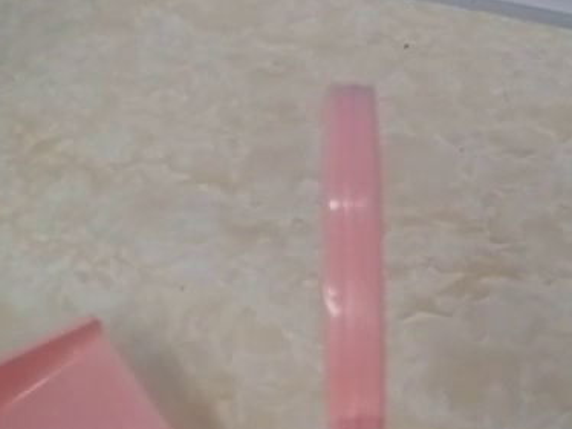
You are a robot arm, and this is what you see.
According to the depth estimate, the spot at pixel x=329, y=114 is 476 millimetres from the camera.
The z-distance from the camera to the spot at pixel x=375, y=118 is 475 millimetres.
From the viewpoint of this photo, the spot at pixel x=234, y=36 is 536 millimetres away.
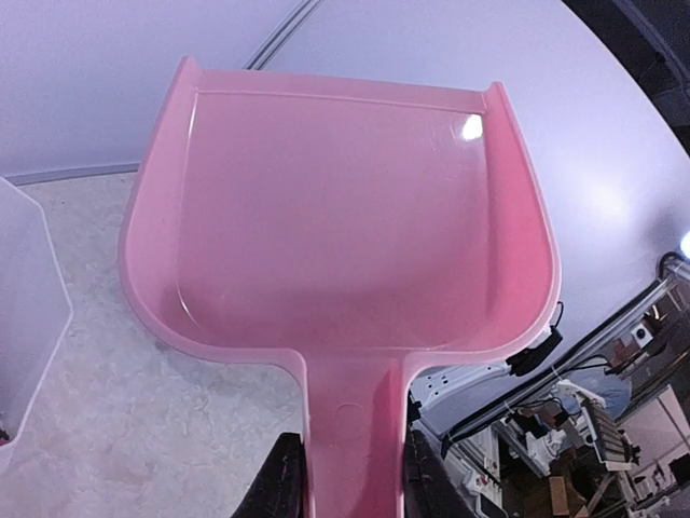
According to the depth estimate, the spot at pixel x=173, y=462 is 419 millimetres from the camera.
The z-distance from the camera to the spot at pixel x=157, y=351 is 525 millimetres.
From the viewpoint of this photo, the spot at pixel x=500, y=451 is 1248 millimetres away.
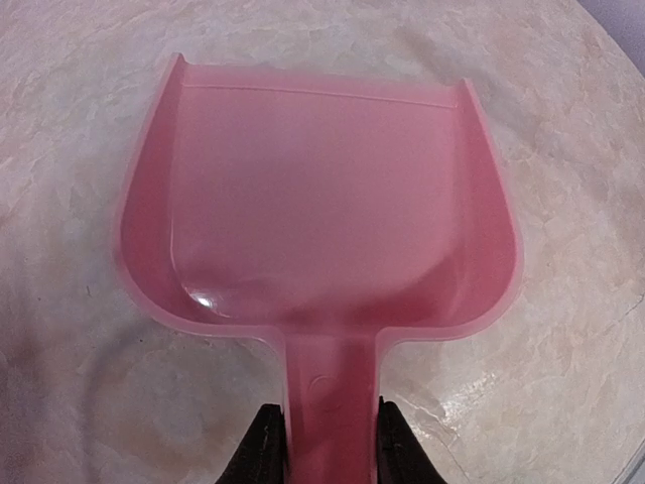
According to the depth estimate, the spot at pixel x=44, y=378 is 145 millimetres from the camera.
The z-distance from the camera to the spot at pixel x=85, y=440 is 140 millimetres.
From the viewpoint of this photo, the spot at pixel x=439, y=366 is 167 millimetres away.
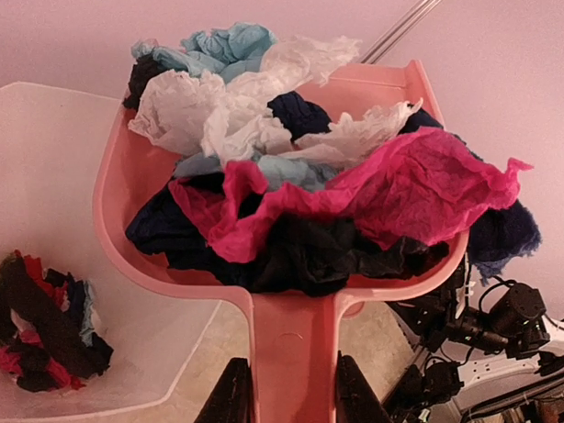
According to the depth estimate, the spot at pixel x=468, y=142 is 688 millimetres from the camera.
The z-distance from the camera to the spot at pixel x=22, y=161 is 204 millimetres.
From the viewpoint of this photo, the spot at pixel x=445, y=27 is 670 millimetres away.
